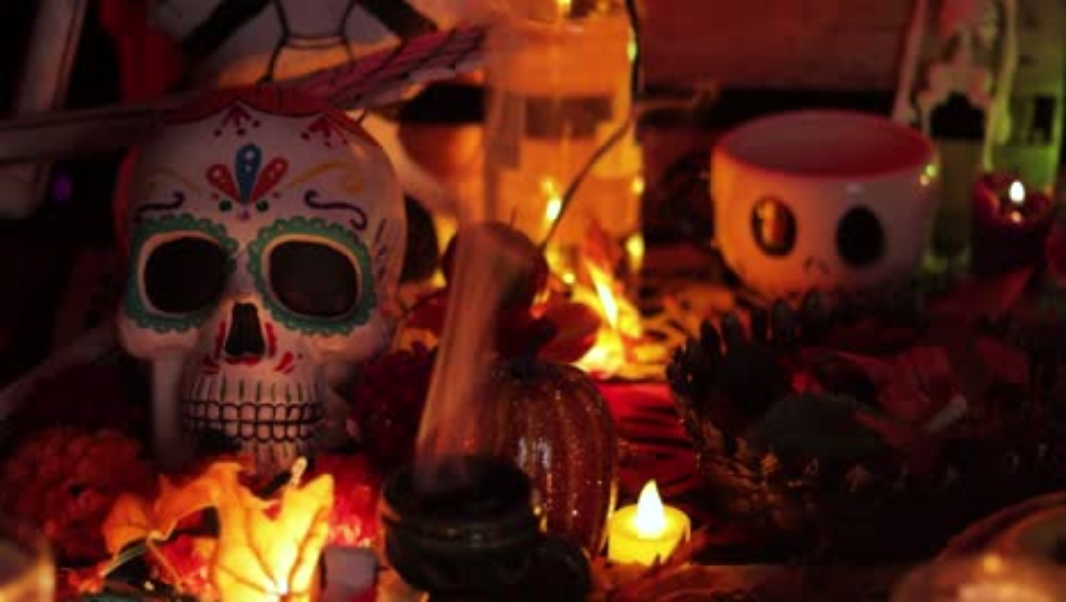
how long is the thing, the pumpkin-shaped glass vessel 9 centimeters.
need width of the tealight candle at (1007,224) 4 centimeters.
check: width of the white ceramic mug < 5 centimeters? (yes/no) No.
